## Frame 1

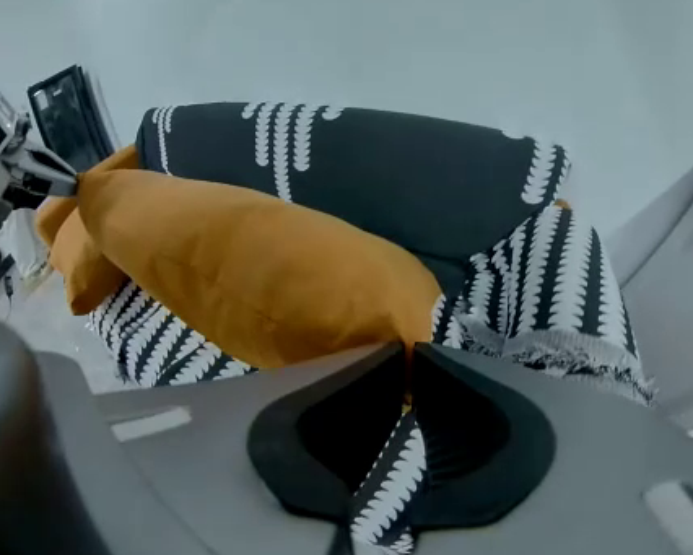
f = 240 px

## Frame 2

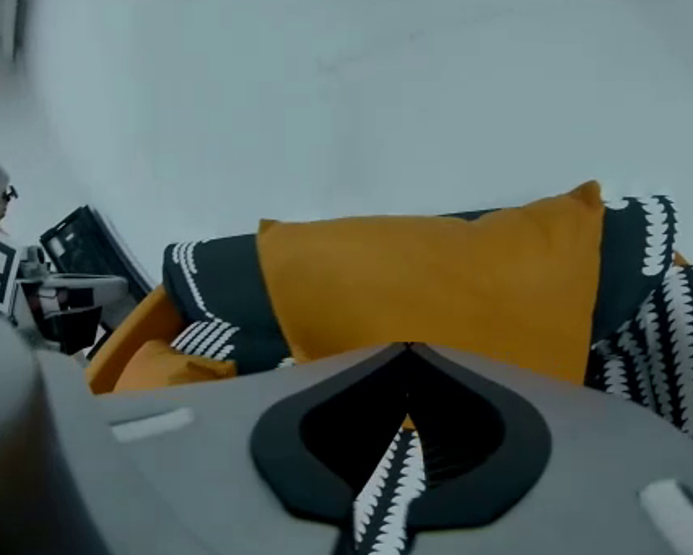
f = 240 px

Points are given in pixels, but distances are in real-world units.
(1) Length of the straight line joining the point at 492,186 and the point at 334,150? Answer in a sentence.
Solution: A straight line from the point at 492,186 to the point at 334,150 would be 29.9 centimetres long.
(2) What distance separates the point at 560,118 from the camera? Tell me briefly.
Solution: The depth of the point at 560,118 is 22.3 centimetres.
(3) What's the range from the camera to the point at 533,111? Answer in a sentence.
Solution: From the viewpoint of this photo, the point at 533,111 is 23.8 centimetres away.
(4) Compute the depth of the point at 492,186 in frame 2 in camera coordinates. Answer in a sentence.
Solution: The point at 492,186 in frame 2 is at a depth of 34.5 centimetres.
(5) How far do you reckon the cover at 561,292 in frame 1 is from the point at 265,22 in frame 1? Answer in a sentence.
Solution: Measured point to point, the cover at 561,292 in frame 1 and the point at 265,22 in frame 1 are 84.2 centimetres apart.
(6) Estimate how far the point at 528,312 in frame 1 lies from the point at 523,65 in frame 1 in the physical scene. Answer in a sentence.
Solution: The point at 528,312 in frame 1 lies at a distance from the point at 523,65 in frame 1 of about 44.7 centimetres.
